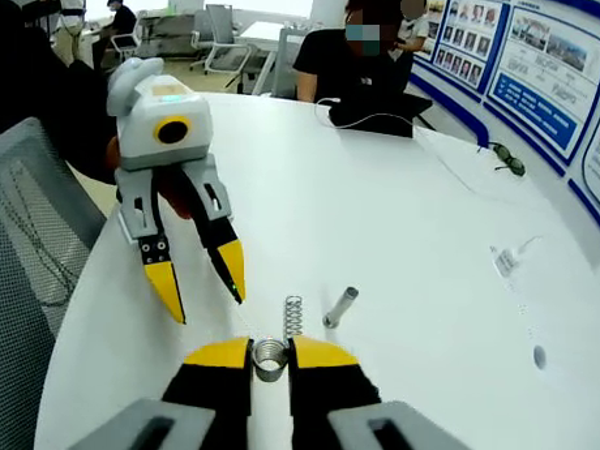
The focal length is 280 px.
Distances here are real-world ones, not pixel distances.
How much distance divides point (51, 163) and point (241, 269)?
9.32 inches

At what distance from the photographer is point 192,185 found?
0.212 metres

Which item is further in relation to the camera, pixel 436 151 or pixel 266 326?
pixel 436 151

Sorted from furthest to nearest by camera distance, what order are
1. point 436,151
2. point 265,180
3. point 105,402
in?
point 436,151, point 265,180, point 105,402

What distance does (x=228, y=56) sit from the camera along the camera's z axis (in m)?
1.988

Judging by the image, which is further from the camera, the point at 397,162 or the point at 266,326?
the point at 397,162

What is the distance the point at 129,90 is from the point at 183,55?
443.0 cm

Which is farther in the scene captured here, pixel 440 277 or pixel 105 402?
pixel 440 277

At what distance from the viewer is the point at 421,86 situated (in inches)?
122.68

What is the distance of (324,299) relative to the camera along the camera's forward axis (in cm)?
27.4

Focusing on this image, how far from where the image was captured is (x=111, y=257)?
244 millimetres

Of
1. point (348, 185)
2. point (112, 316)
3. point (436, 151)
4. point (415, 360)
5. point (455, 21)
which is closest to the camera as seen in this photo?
point (112, 316)

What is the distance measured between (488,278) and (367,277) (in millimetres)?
217

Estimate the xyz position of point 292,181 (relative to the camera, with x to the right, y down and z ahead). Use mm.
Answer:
(-10, -63, 403)

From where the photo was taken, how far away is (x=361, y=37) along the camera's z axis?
0.720 meters

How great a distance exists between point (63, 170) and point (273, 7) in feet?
14.503

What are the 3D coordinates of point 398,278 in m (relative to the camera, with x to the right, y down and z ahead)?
(0.119, 0.065, 0.312)

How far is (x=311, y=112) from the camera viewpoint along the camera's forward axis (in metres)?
0.618

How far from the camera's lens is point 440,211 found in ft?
1.421

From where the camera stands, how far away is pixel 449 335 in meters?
0.265

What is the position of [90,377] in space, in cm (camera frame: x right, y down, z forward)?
(-17.1, 13.5, 15.5)

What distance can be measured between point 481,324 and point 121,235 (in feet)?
1.493

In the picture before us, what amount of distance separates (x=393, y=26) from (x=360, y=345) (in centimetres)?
88.8
